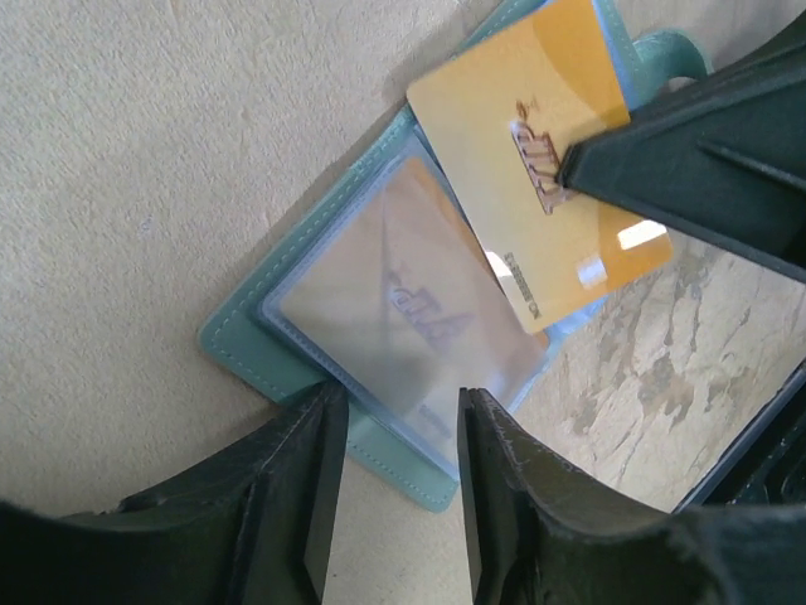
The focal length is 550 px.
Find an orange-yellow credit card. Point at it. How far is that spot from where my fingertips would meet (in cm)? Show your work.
Where the fingertips would meet: at (401, 395), depth ≈ 14.8 cm
Orange-yellow credit card: at (520, 97), depth ≈ 14.8 cm
Ahead = object depth - fingertip depth = 14.8 - 14.8 = 0.0 cm
Right of the fingertips ≈ 3.2 cm
Down from the fingertips ≈ -8.1 cm
Total distance = √(ahead² + right² + down²) = √(0.0² + 3.2² + (-8.1)²) = 8.7 cm
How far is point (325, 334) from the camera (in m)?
0.15
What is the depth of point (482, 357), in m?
0.17
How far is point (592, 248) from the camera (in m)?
0.17
